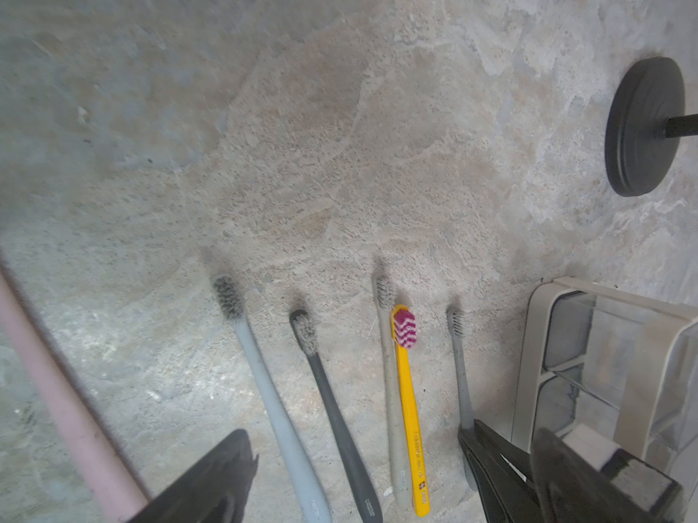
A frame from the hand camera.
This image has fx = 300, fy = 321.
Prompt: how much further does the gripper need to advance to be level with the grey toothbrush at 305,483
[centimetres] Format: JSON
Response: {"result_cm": 4.6}

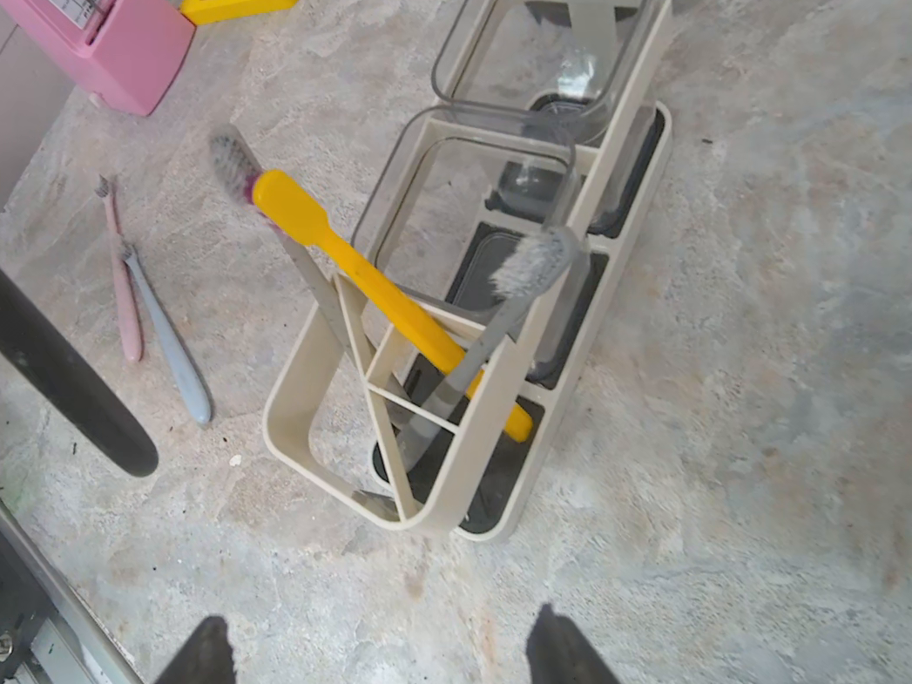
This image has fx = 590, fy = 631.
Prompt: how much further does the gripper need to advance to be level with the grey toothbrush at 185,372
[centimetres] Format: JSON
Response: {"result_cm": 28.4}

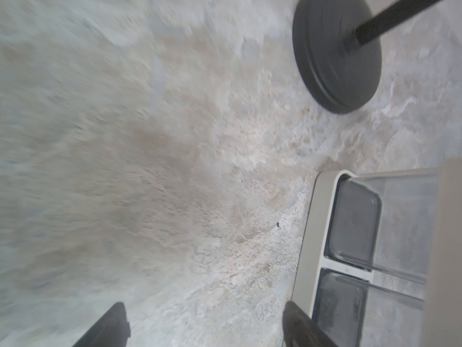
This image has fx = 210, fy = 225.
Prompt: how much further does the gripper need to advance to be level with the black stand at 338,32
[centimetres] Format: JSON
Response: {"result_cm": 15.7}

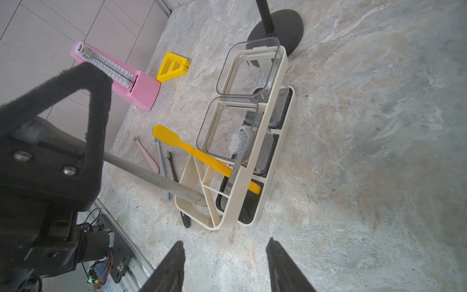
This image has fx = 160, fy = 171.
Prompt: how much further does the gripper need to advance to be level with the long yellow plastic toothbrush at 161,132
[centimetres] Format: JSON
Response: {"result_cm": 8.2}

